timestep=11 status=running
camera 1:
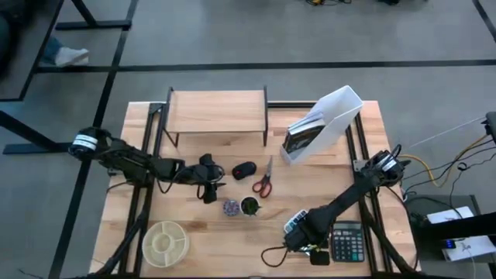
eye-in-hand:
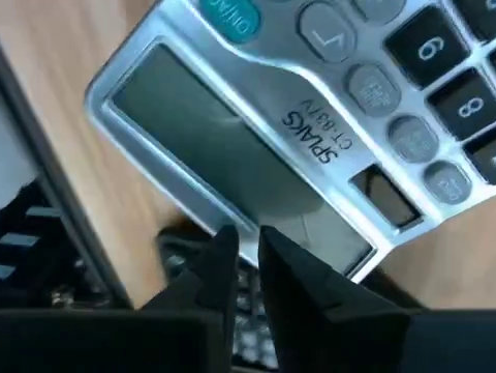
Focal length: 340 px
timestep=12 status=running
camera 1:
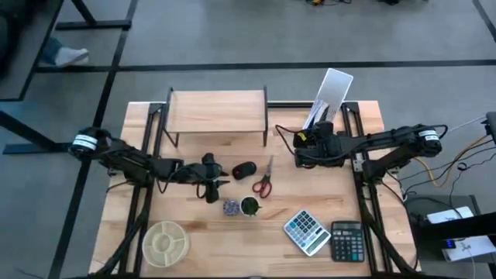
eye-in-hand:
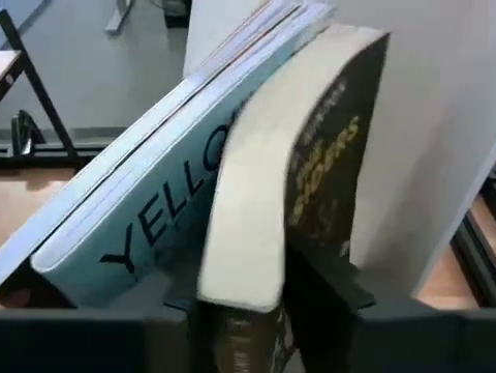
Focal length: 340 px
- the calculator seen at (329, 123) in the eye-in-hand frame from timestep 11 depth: 0.098 m
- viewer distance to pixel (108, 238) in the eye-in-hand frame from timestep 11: 0.213 m
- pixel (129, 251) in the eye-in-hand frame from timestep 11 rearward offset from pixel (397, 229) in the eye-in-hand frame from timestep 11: 0.104 m
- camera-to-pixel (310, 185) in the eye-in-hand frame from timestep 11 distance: 0.107 m
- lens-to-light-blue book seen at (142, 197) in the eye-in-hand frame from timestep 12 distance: 0.078 m
